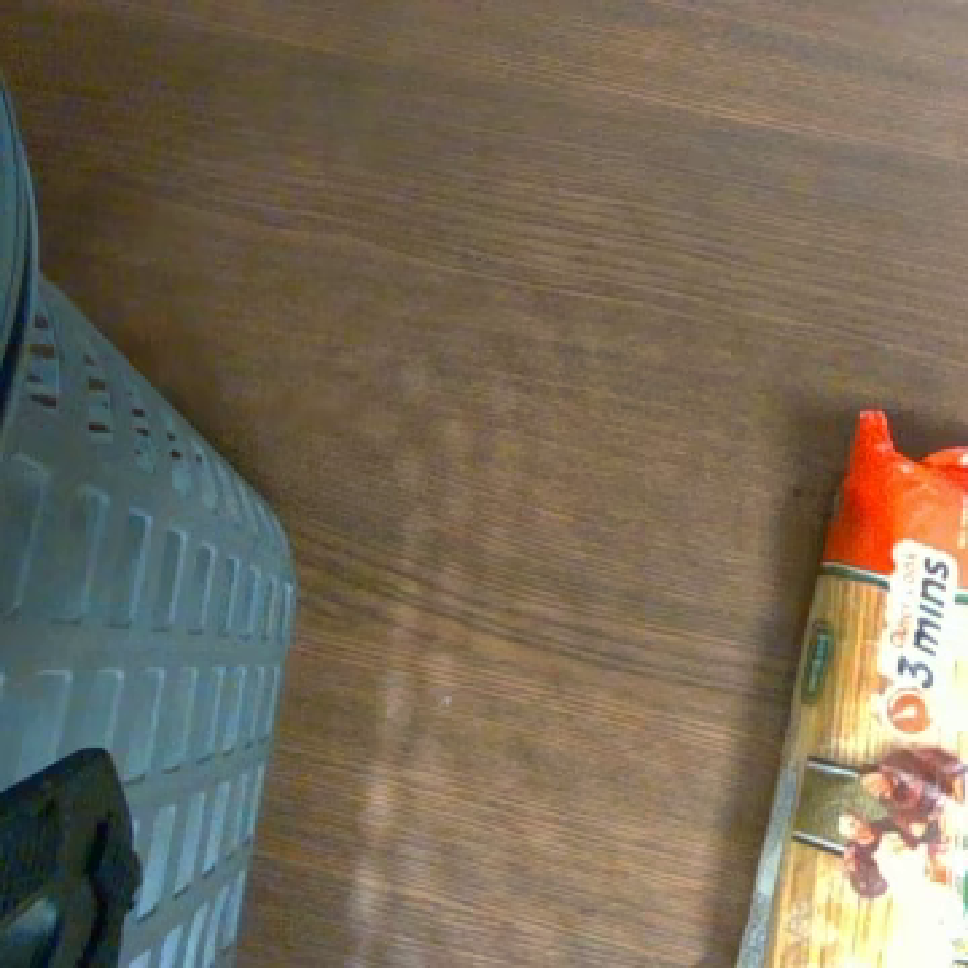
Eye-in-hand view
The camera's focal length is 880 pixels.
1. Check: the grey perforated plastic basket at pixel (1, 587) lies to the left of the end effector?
yes
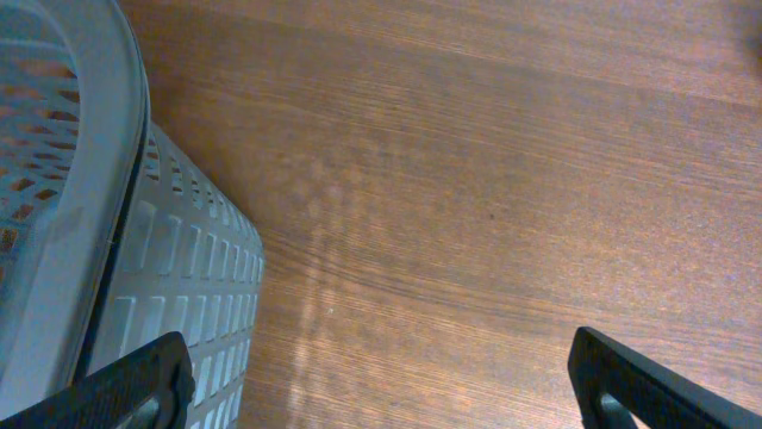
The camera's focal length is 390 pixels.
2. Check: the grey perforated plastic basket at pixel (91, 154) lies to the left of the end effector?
yes
